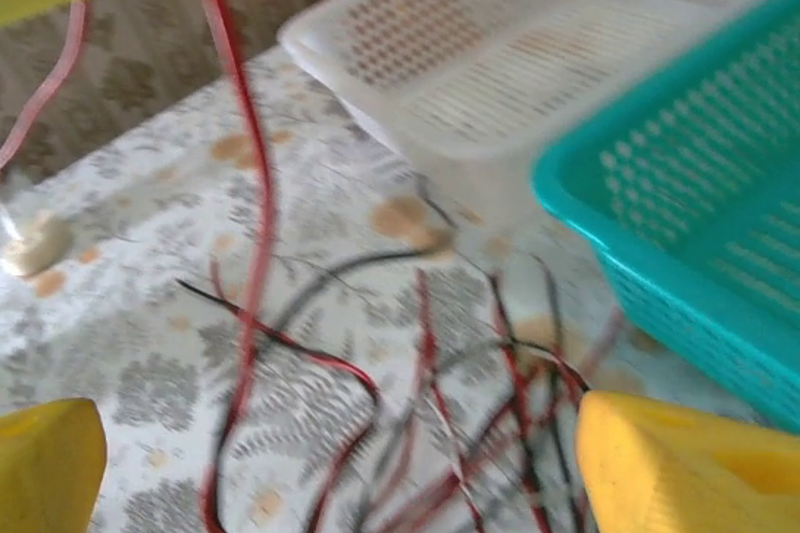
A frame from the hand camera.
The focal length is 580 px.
L/R of the teal basket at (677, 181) w.r.t. gripper ... right
fingertip approach offset of the teal basket (inches) ... 8
